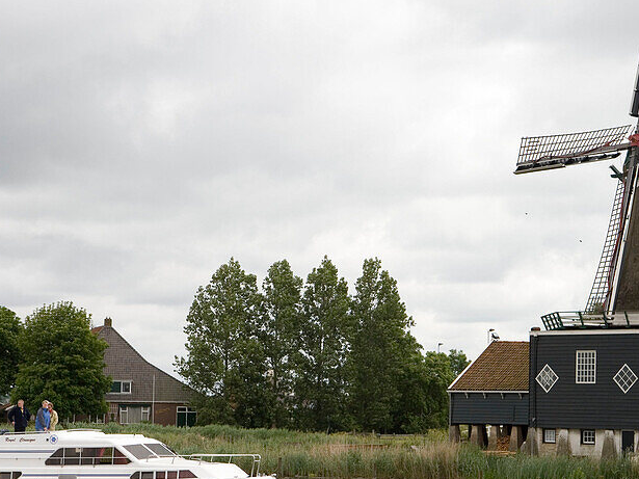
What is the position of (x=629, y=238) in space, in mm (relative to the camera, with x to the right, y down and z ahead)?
(14255, -49, 57179)

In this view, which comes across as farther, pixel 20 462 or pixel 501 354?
pixel 501 354

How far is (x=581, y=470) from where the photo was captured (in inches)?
1821

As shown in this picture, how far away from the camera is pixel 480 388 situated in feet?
207

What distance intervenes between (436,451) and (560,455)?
5.98m

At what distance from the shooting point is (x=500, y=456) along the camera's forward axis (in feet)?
165

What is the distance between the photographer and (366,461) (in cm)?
5004

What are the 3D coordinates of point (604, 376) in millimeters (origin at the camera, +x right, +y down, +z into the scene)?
(12869, 6194, 55913)

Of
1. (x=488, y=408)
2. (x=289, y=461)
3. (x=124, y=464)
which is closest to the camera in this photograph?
(x=124, y=464)

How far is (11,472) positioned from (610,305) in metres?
29.8

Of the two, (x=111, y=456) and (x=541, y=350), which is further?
(x=541, y=350)

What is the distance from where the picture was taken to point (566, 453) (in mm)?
56237

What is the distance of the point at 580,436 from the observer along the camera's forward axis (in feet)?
187

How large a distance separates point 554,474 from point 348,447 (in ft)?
33.3

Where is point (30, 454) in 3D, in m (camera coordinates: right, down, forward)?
(-8.62, 6.42, 37.22)

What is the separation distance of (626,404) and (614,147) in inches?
483

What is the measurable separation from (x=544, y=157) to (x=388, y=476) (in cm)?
1996

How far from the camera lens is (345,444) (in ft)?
190

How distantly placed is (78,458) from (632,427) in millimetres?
27846

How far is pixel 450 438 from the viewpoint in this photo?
208 feet

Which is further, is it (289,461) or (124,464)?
(289,461)

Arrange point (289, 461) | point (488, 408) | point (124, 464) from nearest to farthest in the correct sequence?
point (124, 464) → point (289, 461) → point (488, 408)

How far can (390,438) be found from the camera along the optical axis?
6896 cm
